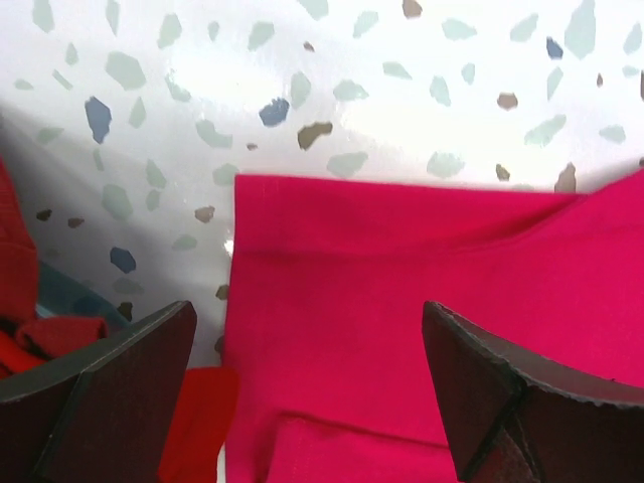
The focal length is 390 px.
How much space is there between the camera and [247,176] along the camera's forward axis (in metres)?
0.20

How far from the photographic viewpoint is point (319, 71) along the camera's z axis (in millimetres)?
191

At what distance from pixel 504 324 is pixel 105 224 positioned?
0.23 meters

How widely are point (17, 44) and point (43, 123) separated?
0.119 feet

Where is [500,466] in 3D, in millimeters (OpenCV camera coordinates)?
(37, 48, 84)

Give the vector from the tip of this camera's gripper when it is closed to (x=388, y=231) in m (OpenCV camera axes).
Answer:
(0.040, -0.031, 0.060)

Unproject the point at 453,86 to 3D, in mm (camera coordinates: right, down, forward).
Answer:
(62, -79, 193)

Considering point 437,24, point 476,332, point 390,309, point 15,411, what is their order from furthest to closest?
1. point 390,309
2. point 437,24
3. point 476,332
4. point 15,411

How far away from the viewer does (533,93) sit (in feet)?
0.64

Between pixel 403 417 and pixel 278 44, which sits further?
pixel 403 417

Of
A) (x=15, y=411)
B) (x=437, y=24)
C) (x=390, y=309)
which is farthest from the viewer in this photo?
(x=390, y=309)

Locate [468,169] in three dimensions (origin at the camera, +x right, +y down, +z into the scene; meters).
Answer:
(0.072, -0.039, 0.202)

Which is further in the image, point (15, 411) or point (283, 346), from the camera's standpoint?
point (283, 346)

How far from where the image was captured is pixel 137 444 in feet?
0.33

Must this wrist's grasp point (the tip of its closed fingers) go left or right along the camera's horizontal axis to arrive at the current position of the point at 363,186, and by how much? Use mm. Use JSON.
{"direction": "right", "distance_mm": 26}

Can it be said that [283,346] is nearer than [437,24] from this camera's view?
No

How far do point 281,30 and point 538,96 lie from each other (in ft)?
0.43

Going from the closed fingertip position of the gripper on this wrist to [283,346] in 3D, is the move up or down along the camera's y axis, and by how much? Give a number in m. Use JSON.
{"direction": "down", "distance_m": 0.033}

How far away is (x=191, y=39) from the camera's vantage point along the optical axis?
0.19m

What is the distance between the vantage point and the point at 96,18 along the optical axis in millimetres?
185

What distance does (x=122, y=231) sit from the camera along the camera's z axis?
20.8 centimetres

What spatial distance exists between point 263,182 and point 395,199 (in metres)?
0.07

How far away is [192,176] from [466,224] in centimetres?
14.5

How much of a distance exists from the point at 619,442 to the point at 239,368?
0.650 feet

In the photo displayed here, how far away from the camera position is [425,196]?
0.670 feet

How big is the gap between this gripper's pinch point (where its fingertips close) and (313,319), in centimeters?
7.2

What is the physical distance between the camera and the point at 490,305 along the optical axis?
21.9 centimetres
